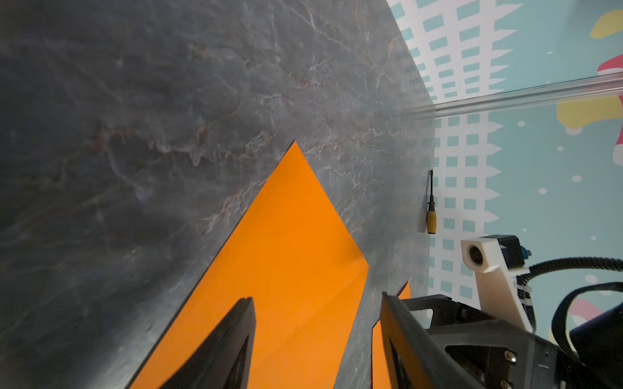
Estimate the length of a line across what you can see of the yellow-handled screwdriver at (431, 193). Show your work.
True size ≈ 16.3 cm
Edge pixels: (431, 169), (431, 234)
Size in the image = 234 - 169 = 65 px
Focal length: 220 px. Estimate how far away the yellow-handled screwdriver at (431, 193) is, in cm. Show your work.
Distance from the camera = focal length * true size / size in the image = 220 * 16.3 / 65 = 55.2 cm
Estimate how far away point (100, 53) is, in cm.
7.7
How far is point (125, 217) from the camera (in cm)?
8.4
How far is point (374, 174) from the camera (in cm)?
28.4
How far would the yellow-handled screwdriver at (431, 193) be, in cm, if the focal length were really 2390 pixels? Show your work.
Distance from the camera = focal length * true size / size in the image = 2390 * 16.3 / 65 = 599.3 cm
